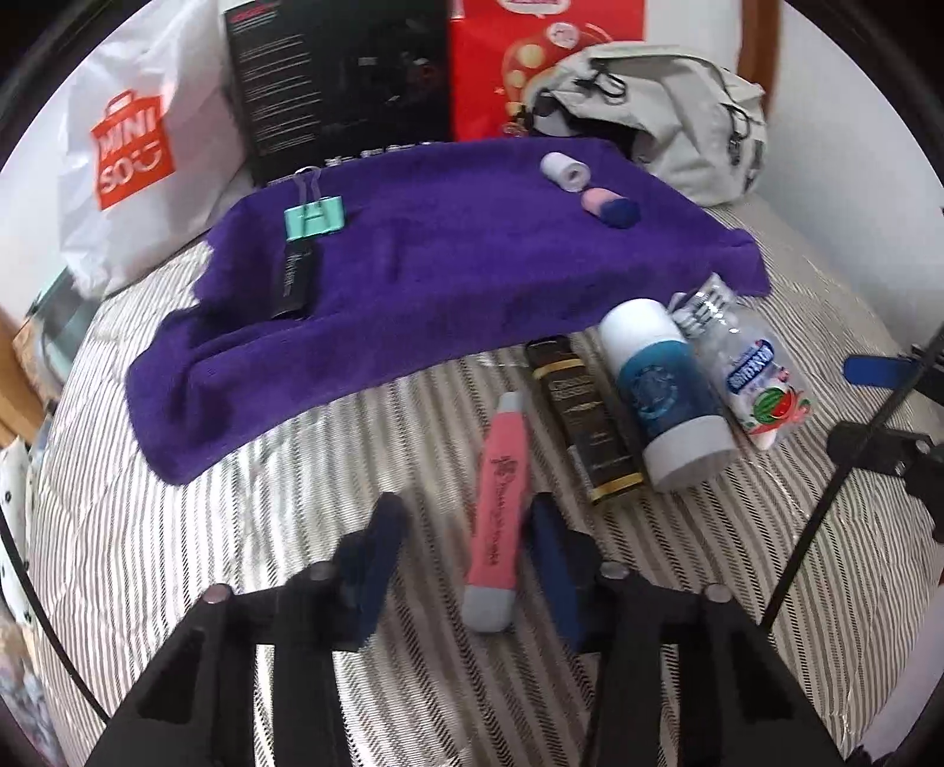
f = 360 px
Input: Would the pink tube at pixel (498, 520) need a longer hook than the green clip at pixel (312, 219) to pull it in to the camera?
Output: no
Input: If the picture were flipped upside down, would the pink tube at pixel (498, 520) be above the dark stick at pixel (291, 278)?
Output: yes
Input: From the camera's angle, does the green clip at pixel (312, 219) head right if it's pushed at the pink tube at pixel (498, 520)?
Output: yes
Input: Is the dark stick at pixel (291, 278)'s center x pixel coordinate greater than the white roll at pixel (563, 171)'s?
Output: no
